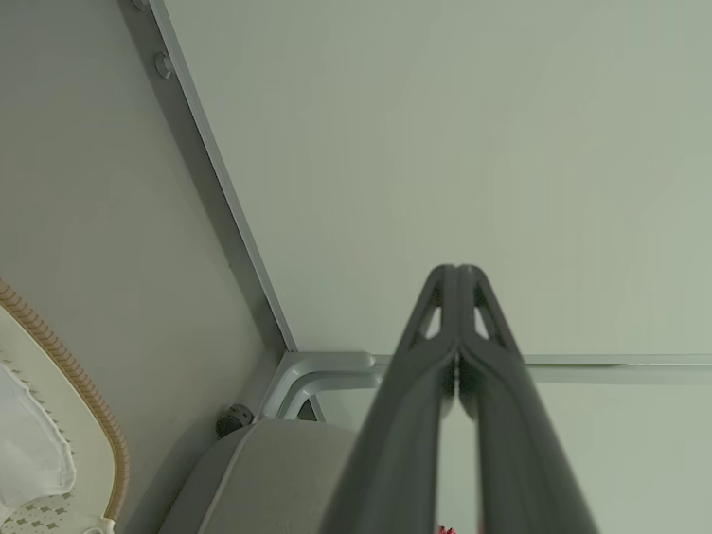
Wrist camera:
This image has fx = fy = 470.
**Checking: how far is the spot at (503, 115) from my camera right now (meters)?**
0.547 meters from the camera.

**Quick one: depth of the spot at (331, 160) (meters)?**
About 0.643 meters from the camera.

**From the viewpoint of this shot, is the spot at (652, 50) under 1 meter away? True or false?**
True.

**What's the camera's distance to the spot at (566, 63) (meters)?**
Roughly 0.492 meters.

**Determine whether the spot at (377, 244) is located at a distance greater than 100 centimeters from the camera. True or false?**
False.

